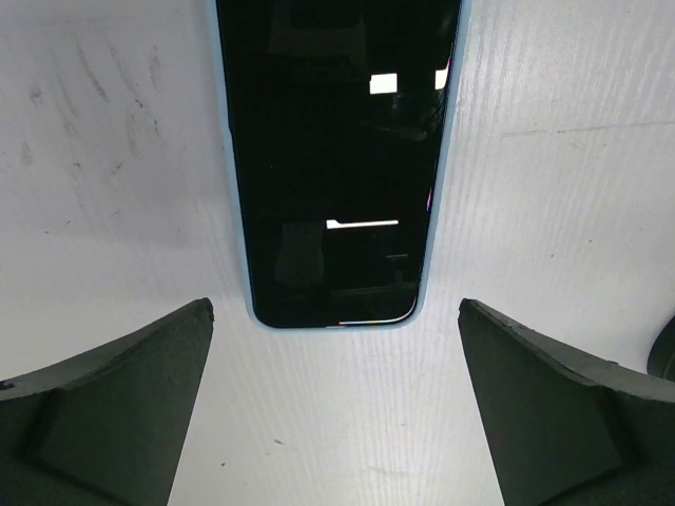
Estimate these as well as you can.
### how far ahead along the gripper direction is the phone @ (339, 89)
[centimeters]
approximately 4.4 centimeters

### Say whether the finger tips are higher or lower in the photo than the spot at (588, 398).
higher

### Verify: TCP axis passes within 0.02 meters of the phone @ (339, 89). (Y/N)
N

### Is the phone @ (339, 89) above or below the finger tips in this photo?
above

